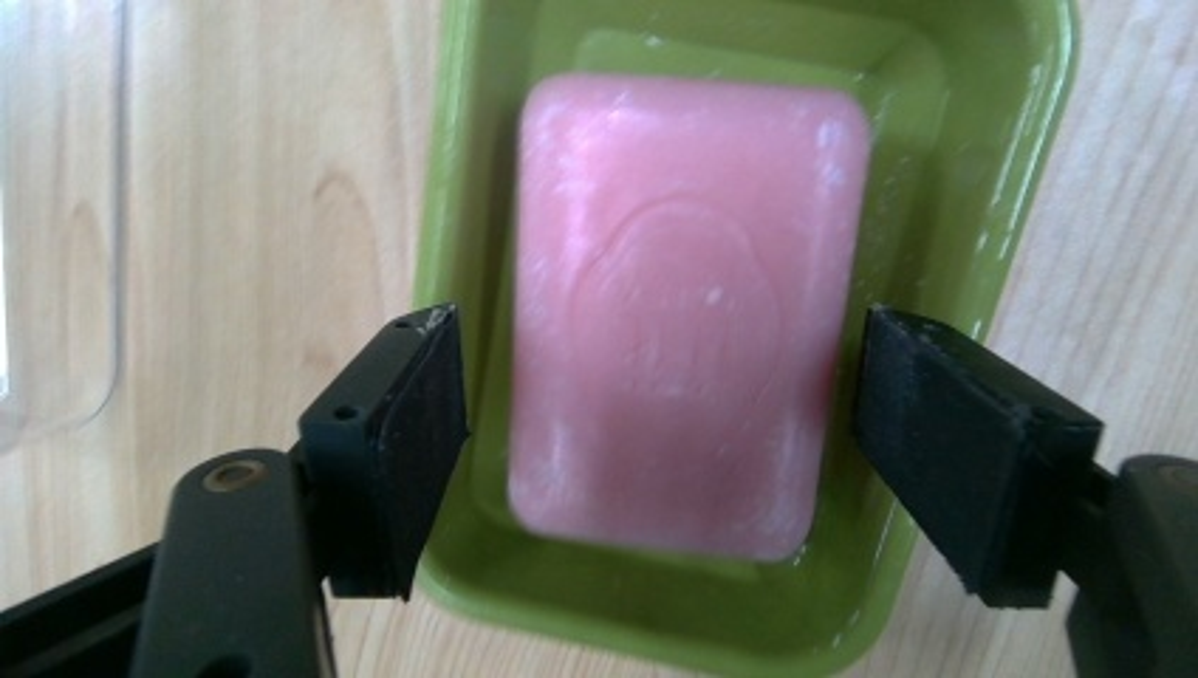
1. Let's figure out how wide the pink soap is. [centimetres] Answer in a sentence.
The real-world width of the pink soap is close to 5.0 centimetres.
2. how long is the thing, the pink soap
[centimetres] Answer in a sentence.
The estimated length of the pink soap is 7.5 centimetres.
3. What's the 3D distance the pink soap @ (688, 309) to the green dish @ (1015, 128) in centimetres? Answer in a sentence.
The estimated distance from the green dish to the pink soap is 5.4 centimetres.
